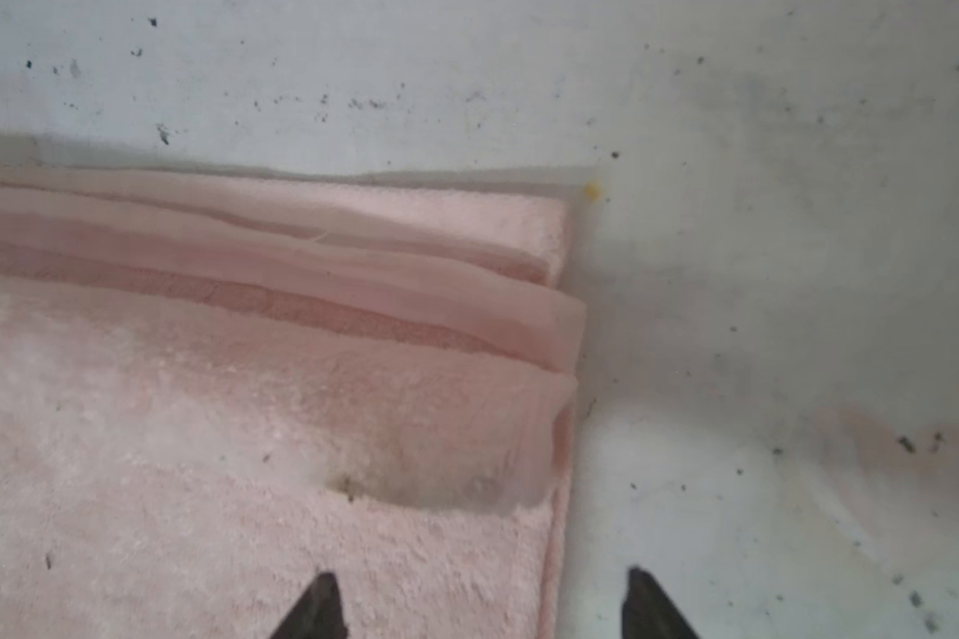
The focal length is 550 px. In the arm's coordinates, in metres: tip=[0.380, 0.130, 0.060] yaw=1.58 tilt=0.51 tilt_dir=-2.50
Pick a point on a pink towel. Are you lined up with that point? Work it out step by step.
Pink towel: at (47, 476)
Where the gripper would land: (530, 496)
Error right in the image: about -0.157 m
Error up in the image: about -0.011 m, after correcting for the viewing angle (in raw pixels, the point is above the landing spot)
Image right, in the arm's axes = (cos(yaw), sin(yaw)) = (cos(1.58), sin(1.58)) = (-0.009, 1.000)
Image up, in the arm's axes = (-sin(yaw), cos(yaw)) = (-1.000, -0.009)
Move = error right * image right + error up * image up = -0.157 * (-0.009, 1.000) + (-0.011) * (-1.000, -0.009) = (0.012, -0.157) m
Target = tip + move = (0.380, 0.130) + (0.012, -0.157) = (0.392, -0.027) m
Length of the move = sqrt(0.012^2 + (-0.157)^2) = 0.157 m
Lined up (within 0.02 m)? 0.157 >= 0.02, so no
